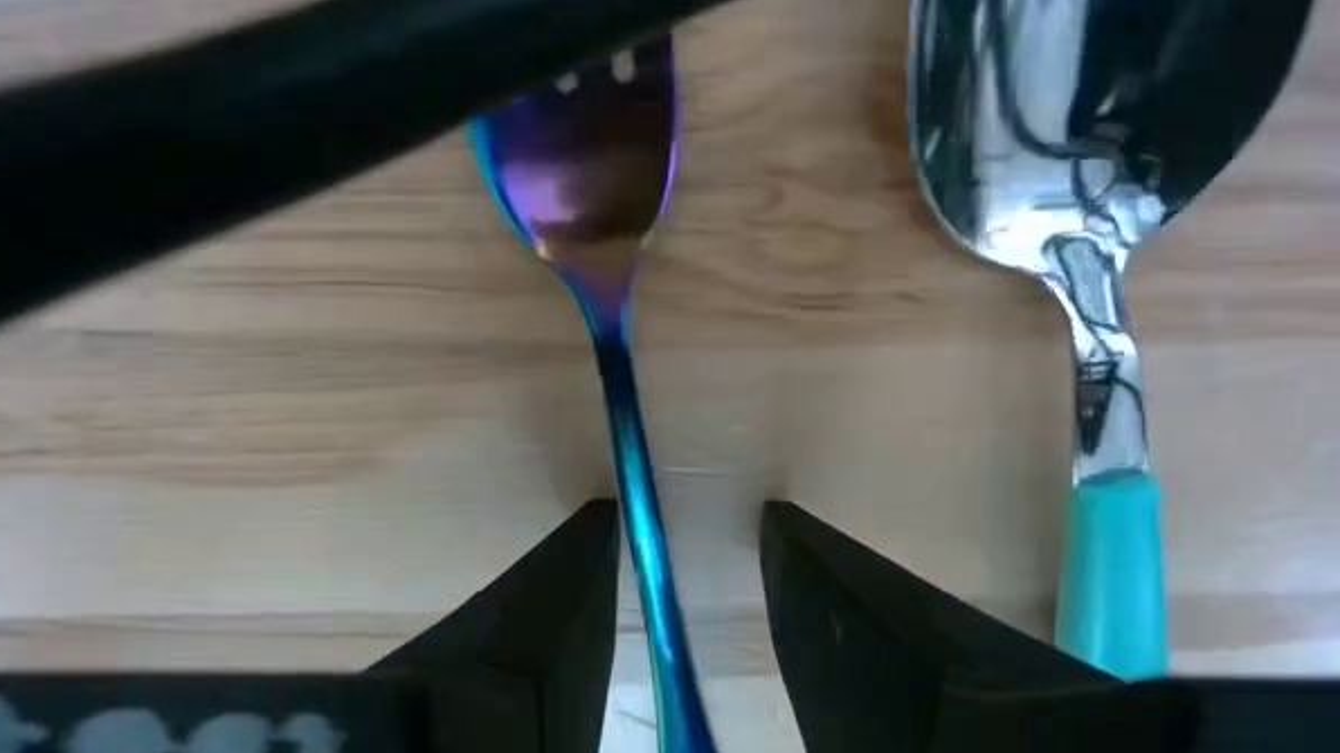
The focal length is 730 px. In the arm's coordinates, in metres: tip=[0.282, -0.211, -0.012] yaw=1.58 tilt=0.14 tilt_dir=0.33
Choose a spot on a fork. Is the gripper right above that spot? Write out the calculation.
Fork: pixel (617, 380)
Spot straight below the gripper: (692, 529)
Offset right in the picture ≈ -0.012 m
Offset up in the picture ≈ 0.026 m
Picture right, in the arm's axes = (cos(yaw), sin(yaw)) = (cos(1.58), sin(1.58)) = (-0.009, 1.000)
Picture up, in the arm's axes = (-sin(yaw), cos(yaw)) = (-1.000, -0.009)
Move = offset right * picture right + offset up * picture up = -0.012 * (-0.009, 1.000) + 0.026 * (-1.000, -0.009) = (-0.026, -0.012) m
Target = tip + move = (0.282, -0.211) + (-0.026, -0.012) = (0.256, -0.223) m
Length of the move = sqrt((-0.026)^2 + (-0.012)^2) = 0.029 m
Lined up (within 0.02 m)? 0.029 >= 0.02, so no
